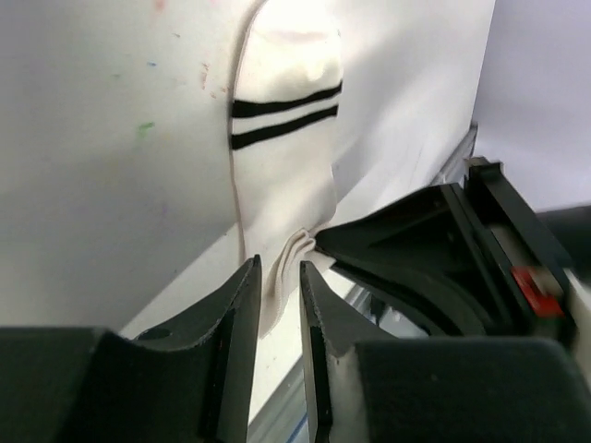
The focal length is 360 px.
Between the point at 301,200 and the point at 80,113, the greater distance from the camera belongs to the point at 301,200.
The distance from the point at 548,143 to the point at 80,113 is 644 millimeters.
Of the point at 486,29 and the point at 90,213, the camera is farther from the point at 486,29.
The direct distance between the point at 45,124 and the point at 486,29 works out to 540 millimeters.
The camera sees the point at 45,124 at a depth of 95 millimeters.
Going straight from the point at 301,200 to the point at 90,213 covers 120 millimeters.
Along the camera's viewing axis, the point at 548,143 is 550 millimeters out.
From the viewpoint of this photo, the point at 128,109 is 113 millimeters away.
